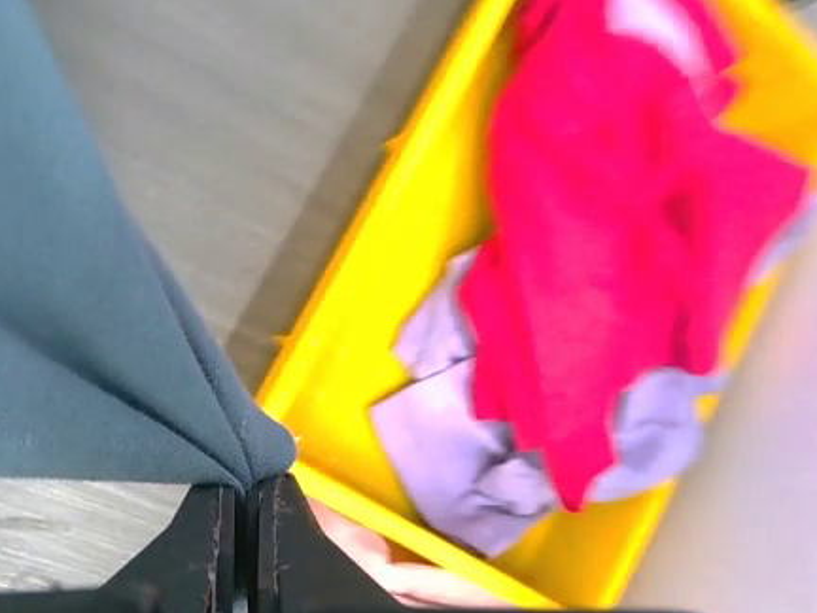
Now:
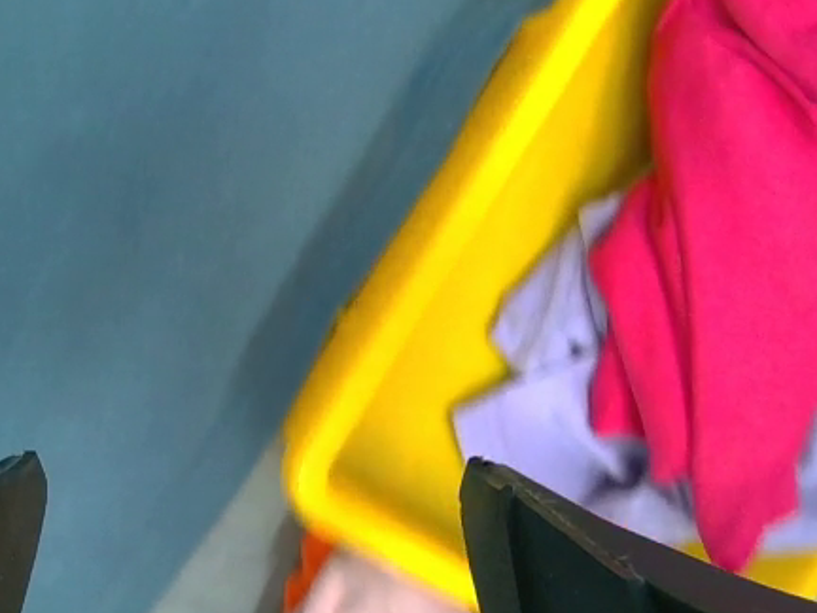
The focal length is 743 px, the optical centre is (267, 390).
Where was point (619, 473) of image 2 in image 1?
[496, 449]
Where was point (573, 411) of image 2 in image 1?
[459, 404]
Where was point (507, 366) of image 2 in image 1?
[407, 373]
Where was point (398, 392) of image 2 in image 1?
[329, 395]
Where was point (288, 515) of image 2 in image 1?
hidden
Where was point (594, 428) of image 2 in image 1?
[476, 416]
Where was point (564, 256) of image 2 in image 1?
[440, 293]
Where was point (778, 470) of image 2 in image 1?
[598, 435]
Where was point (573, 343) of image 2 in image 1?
[453, 354]
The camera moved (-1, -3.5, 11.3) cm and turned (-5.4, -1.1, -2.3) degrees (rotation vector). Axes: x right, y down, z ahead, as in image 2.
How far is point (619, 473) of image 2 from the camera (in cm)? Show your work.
In image 1: (496, 449)
Lens distortion: small
With the camera's turn undone = (496, 449) rotated by (5.4, 1.1, 2.3) degrees = (510, 388)
Parallax in x = 510 - 619 = -109 px
Pixels from centre = 510 - 267 = 243 px
Depth = (focal length * move right - pixels from centre * move ahead) / parallax = (743 * (-1) - 243 * 11.3) / (-109) = (-743 - 2745.9) / (-109) = -3488.9 / (-109) = 32.0 cm
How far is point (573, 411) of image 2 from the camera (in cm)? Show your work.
In image 1: (459, 404)
Lens distortion: small
With the camera's turn undone = (459, 404) rotated by (5.4, 1.1, 2.3) degrees = (475, 342)
Parallax in x = 475 - 573 = -98 px
Pixels from centre = 475 - 267 = 208 px
Depth = (focal length * move right - pixels from centre * move ahead) / parallax = (743 * (-1) - 208 * 11.3) / (-98) = (-743 - 2350.4) / (-98) = -3093.4 / (-98) = 31.6 cm
